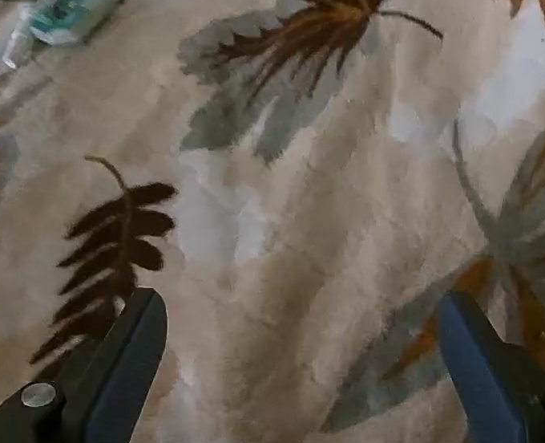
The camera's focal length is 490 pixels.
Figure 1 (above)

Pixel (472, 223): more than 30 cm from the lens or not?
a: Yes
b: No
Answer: b
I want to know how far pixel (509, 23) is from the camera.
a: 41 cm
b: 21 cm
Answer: b
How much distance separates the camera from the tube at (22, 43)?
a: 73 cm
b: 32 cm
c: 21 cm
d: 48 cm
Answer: b
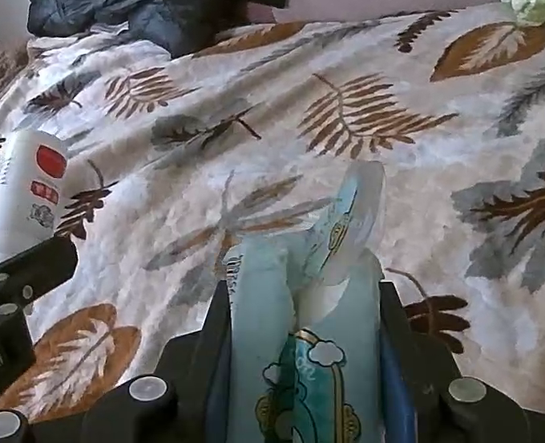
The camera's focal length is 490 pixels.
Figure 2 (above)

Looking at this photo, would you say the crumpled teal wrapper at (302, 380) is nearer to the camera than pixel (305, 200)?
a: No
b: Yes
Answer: b
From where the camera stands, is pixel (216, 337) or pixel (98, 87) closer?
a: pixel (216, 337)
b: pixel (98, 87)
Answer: a
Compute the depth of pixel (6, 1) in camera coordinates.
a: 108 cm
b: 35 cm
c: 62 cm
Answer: a
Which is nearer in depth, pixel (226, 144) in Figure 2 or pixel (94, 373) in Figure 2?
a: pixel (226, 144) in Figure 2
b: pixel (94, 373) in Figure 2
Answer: b
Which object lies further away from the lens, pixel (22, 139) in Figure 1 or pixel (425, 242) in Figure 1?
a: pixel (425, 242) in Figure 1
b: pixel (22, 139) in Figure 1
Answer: b
